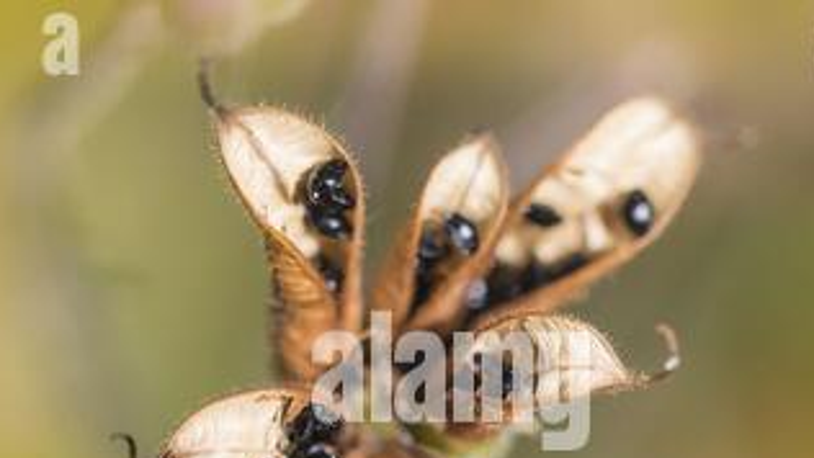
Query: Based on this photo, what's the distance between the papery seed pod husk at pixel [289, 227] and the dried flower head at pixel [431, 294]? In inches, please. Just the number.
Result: 0.3
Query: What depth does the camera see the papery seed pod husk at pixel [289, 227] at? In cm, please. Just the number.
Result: 12.4
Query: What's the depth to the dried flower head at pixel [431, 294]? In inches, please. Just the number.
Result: 5.1
